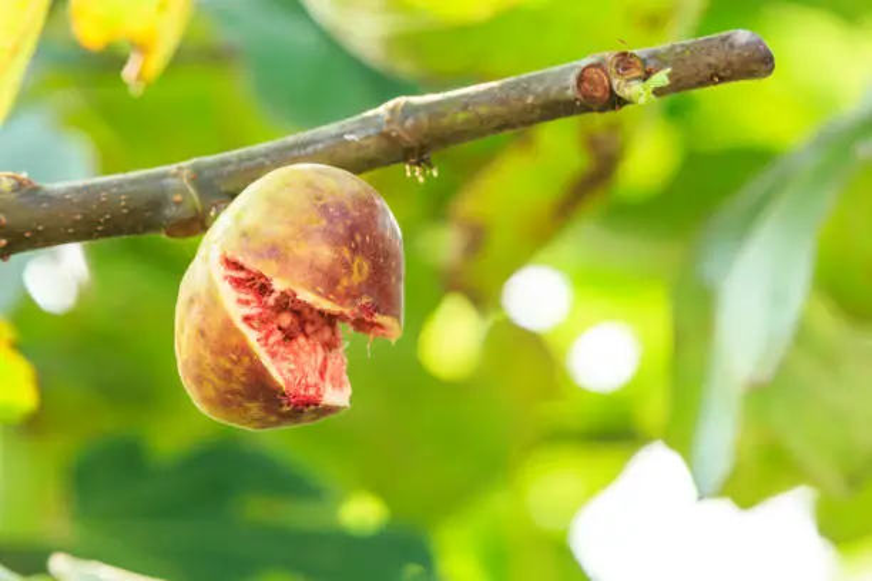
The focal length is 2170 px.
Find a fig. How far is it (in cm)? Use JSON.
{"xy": [287, 298], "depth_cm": 39.0}
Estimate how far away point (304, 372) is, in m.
0.392
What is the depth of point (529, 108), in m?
0.375
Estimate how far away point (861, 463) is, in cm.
56.0
